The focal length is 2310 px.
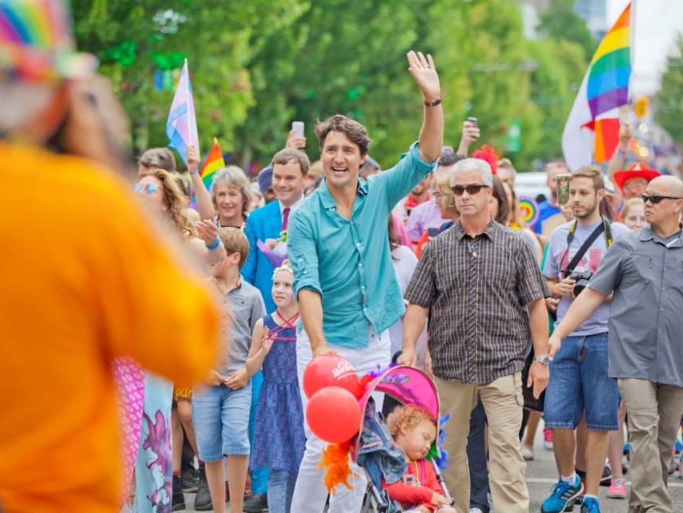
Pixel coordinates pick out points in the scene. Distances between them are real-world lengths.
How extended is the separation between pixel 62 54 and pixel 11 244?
416 mm

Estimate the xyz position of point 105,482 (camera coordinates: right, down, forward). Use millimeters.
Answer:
(-495, 474, 4830)

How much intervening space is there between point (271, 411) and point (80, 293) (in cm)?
1016

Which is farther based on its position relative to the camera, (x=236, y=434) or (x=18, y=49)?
(x=236, y=434)

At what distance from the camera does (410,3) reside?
241ft

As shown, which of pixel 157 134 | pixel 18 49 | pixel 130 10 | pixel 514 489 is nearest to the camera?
pixel 18 49

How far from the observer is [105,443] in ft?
15.8

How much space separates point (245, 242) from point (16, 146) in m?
10.4

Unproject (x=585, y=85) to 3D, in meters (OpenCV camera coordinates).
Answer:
(2.57, -1.80, 24.24)

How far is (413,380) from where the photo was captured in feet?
37.6

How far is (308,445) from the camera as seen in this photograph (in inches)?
478

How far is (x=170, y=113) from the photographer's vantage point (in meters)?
20.3

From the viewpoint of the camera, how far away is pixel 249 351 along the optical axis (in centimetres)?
1488

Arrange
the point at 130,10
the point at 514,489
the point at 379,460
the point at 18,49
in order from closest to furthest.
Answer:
the point at 18,49 → the point at 379,460 → the point at 514,489 → the point at 130,10

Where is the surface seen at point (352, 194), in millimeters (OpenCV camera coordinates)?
(60, -334, 12398)

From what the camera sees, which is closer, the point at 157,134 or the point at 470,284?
the point at 470,284

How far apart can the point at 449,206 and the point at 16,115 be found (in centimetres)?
1284

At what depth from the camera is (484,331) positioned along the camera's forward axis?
13.4m

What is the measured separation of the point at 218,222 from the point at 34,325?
13825 millimetres

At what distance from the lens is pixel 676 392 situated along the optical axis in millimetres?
14429

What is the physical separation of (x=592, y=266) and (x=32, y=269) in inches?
467

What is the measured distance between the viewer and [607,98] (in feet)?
78.9

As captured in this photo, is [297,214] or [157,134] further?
[157,134]
